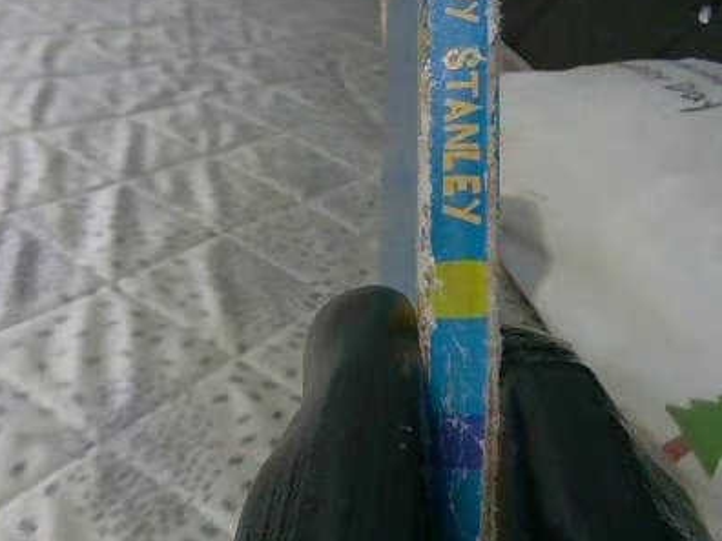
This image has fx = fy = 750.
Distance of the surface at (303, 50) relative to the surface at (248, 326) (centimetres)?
59.4

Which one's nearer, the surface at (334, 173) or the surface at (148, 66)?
surface at (334, 173)

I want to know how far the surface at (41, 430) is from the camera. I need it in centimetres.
35.7

